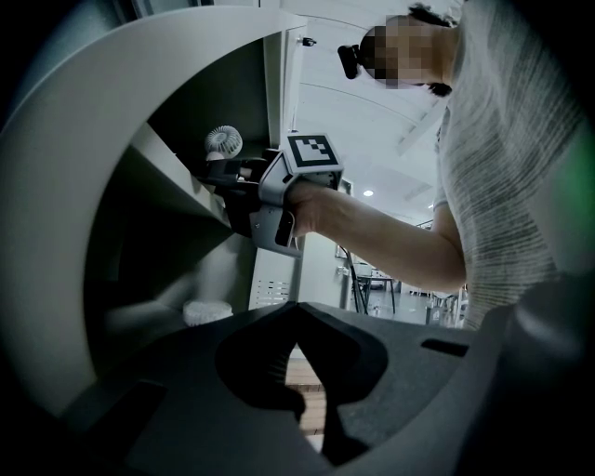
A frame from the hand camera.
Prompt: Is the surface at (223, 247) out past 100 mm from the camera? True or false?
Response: True

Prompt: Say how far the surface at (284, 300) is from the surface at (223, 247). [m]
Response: 0.168 m

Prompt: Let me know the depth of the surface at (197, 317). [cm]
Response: 11.7 cm

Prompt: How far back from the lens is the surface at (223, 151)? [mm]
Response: 184 mm

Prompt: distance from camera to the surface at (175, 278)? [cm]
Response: 24.3 cm

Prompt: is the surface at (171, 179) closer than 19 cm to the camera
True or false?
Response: True

